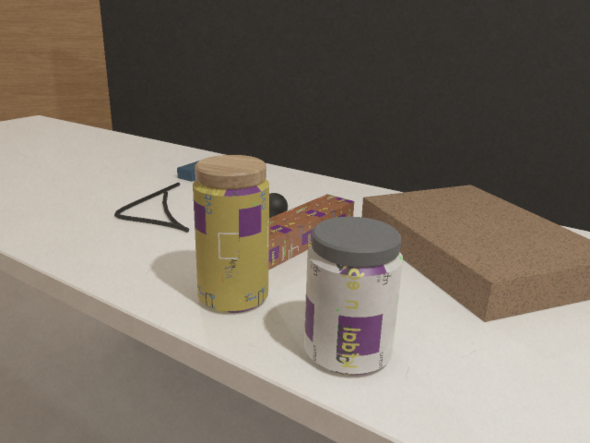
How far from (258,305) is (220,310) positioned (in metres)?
0.039

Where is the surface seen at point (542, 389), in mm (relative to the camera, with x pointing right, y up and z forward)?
(200, -135, 445)

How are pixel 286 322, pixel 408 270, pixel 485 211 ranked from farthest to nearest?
1. pixel 485 211
2. pixel 408 270
3. pixel 286 322

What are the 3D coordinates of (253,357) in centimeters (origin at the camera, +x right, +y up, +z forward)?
(-3.7, -11.9, 47.0)

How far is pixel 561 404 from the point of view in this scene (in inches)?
16.84

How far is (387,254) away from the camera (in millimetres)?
416

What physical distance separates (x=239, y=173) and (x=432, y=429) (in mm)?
261

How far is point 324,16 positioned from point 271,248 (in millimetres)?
711

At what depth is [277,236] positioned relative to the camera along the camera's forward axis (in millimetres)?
622

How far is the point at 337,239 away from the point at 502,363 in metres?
0.189

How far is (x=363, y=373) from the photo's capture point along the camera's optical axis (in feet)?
1.467

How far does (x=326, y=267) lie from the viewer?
42.0cm

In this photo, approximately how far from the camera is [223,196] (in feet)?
1.590

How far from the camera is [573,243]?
60.9 centimetres

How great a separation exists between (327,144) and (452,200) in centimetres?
54.5

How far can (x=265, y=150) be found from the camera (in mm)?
1346

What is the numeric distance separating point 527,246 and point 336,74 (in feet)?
2.267

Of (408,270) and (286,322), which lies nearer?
(286,322)

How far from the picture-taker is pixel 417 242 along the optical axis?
0.628 meters

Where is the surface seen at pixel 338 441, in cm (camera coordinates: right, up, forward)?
(3.4, -17.0, 41.9)

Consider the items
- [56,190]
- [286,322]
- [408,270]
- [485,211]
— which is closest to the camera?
[286,322]
